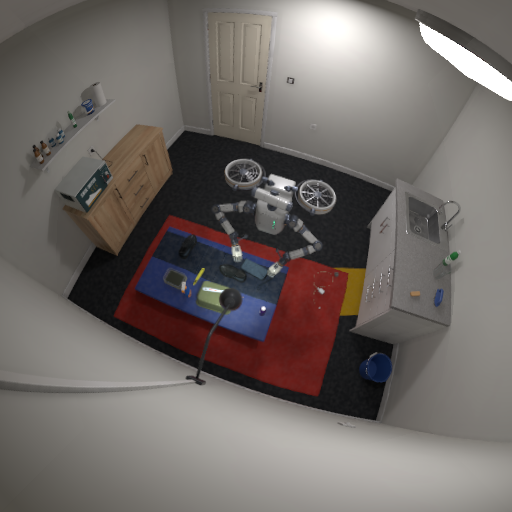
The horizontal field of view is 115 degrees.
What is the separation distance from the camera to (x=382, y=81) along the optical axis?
2124 millimetres

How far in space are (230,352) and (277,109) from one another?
117.86 inches

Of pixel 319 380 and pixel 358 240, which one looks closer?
pixel 319 380

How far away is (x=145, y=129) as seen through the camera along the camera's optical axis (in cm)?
257.1

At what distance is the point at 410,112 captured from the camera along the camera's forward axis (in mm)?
2284

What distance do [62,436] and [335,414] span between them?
245.3 centimetres

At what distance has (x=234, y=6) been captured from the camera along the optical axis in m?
1.84

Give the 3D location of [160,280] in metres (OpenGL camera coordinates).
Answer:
(-0.861, -0.221, -2.177)

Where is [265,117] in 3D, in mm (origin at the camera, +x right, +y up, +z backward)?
(131, 1905, -3143)

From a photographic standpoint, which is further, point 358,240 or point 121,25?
point 358,240

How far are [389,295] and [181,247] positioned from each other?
1.84m

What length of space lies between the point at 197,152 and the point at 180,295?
7.726 ft

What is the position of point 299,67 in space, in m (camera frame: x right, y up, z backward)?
(0.505, 2.188, -2.358)

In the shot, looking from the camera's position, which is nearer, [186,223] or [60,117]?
[60,117]

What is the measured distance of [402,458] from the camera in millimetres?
424

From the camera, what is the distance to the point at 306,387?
7.149 ft

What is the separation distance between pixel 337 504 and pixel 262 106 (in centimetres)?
364.4

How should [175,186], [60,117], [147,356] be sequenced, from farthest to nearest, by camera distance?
[175,186] → [60,117] → [147,356]

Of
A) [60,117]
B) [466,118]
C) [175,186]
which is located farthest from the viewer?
[175,186]

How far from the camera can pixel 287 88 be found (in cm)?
266.1

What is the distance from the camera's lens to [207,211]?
302.7 cm

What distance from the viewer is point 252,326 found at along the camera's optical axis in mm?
2045

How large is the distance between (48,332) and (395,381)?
270.3cm
